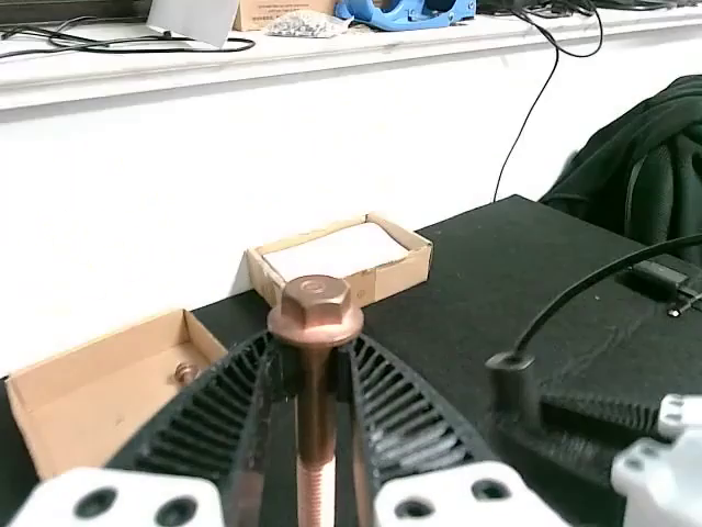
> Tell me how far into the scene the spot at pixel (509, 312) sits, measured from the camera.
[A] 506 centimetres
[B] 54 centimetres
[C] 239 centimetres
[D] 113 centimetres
[B]
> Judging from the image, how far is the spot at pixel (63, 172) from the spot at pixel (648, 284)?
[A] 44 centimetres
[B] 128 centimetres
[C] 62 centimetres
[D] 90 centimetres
[C]
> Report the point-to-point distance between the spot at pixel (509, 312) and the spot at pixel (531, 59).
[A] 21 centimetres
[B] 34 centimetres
[B]
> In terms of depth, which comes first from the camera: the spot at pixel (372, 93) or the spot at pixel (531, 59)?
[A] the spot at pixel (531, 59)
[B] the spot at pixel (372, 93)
[B]
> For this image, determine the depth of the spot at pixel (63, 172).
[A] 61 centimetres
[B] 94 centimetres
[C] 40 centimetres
[C]
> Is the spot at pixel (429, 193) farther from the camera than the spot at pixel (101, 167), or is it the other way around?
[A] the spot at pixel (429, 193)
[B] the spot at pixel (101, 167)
[A]
